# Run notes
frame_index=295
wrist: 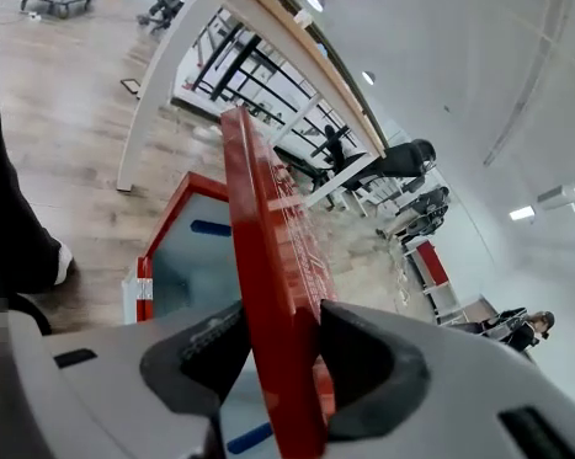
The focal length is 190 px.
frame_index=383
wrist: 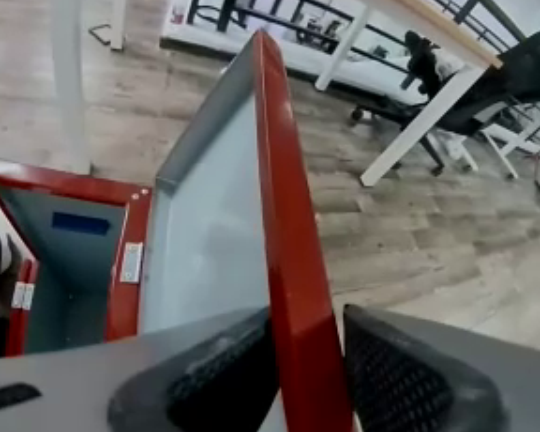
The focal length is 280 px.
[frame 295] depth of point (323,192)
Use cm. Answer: Estimated at 127 centimetres.
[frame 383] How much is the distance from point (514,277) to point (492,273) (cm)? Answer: Roughly 27 centimetres.
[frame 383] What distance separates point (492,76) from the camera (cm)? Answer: About 84 centimetres.
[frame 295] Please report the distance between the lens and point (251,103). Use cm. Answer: About 128 centimetres from the camera.
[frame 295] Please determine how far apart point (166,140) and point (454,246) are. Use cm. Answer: Roughly 610 centimetres in a straight line.
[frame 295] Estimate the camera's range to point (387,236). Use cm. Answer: Somewhere near 356 centimetres.
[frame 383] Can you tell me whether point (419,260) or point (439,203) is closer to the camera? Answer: Point (419,260) is the nearer one.
